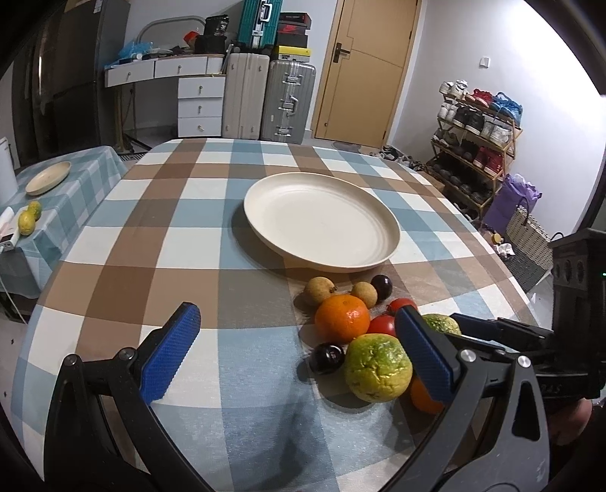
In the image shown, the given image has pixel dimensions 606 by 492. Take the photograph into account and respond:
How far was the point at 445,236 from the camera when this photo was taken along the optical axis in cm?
38.7

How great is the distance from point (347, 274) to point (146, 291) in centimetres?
22.5

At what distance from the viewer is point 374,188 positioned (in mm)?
485

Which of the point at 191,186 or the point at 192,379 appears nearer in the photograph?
the point at 192,379

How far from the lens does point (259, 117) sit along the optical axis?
169.4 centimetres

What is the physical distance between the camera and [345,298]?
194 millimetres

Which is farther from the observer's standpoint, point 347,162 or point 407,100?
point 407,100

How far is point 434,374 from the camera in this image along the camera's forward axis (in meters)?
0.063

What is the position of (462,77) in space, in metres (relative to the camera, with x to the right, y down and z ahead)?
(1.718, -1.662, 1.514)

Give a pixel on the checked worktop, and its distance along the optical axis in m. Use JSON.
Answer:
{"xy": [182, 227], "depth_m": 0.281}

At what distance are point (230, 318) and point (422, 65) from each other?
3.369 m

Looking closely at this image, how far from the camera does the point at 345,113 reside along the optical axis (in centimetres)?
254.7

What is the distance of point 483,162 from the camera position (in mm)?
1276

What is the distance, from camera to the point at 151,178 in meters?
0.364

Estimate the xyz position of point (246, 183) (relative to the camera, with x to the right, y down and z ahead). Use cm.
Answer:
(-8.8, -9.4, 39.6)

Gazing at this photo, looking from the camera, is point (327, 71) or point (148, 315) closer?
point (148, 315)

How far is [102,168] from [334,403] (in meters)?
1.035

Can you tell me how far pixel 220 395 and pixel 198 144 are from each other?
557mm
